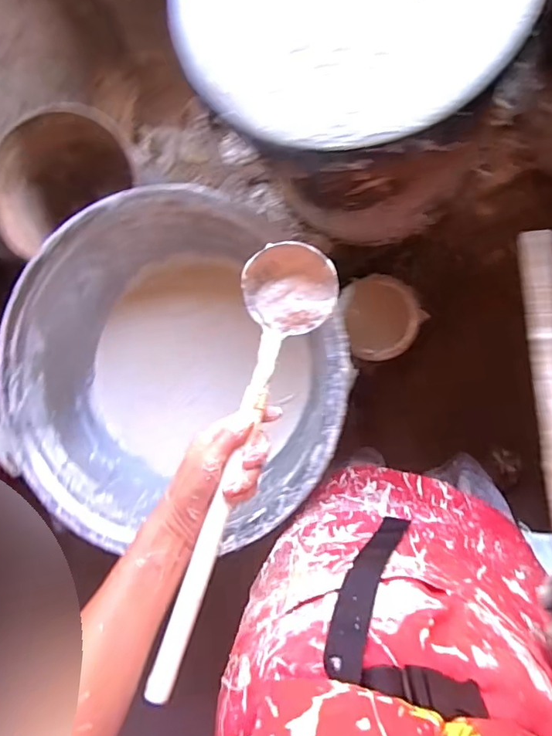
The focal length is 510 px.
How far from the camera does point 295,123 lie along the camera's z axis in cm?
52.0

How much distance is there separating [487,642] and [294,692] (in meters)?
0.174

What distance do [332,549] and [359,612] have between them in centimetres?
14.9

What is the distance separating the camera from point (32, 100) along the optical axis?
118.4 centimetres

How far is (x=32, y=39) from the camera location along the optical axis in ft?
3.845

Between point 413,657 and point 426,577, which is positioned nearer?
point 413,657

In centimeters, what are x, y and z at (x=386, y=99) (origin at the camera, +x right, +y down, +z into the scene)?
(11.3, -27.4, 49.8)

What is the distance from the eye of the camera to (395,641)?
0.391 metres

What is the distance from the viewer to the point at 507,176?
36.21 inches

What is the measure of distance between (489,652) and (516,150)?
0.820 metres

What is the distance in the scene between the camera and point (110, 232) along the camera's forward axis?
790 millimetres

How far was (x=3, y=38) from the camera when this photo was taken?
3.589 feet

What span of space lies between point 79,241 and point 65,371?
24.0 cm

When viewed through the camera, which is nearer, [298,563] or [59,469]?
[298,563]

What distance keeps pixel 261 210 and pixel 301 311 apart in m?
0.573

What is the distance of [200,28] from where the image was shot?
549 millimetres

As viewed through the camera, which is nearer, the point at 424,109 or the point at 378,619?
the point at 378,619

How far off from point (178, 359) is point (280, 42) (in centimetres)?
51.8

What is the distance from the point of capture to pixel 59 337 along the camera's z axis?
87.7 centimetres

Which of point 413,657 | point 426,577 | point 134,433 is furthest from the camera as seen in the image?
point 134,433

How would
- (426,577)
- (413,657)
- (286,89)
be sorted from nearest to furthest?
1. (413,657)
2. (426,577)
3. (286,89)

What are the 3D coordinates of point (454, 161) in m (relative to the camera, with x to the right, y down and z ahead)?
(0.308, -0.359, 0.851)

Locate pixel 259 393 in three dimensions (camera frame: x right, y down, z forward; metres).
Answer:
(-0.016, 0.024, 0.484)
